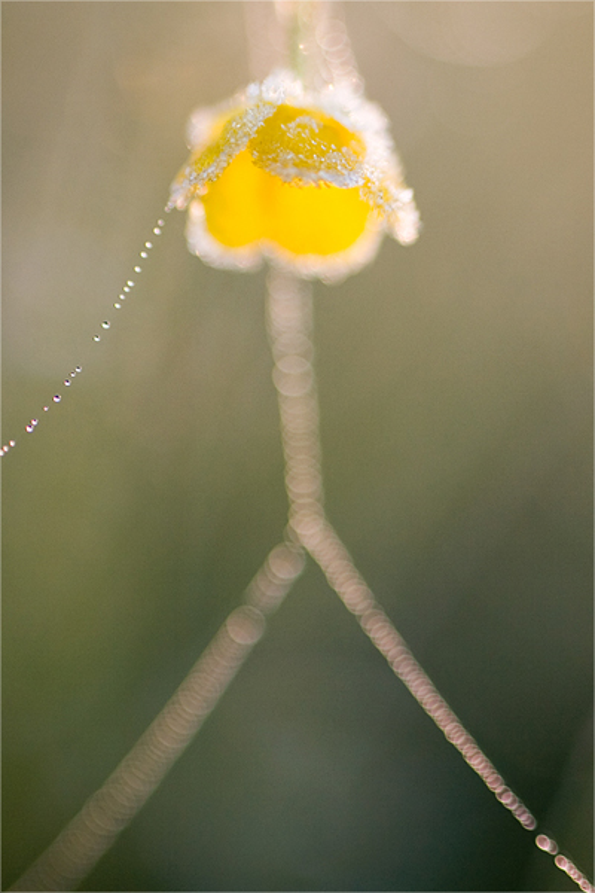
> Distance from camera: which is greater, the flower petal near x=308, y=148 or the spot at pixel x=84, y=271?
The spot at pixel x=84, y=271.
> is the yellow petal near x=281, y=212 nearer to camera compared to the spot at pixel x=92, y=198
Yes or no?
Yes.
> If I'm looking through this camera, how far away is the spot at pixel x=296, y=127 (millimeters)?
71 mm.
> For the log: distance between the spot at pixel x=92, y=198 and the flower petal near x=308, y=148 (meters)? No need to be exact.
0.05 m.
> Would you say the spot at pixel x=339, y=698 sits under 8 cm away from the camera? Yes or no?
No.
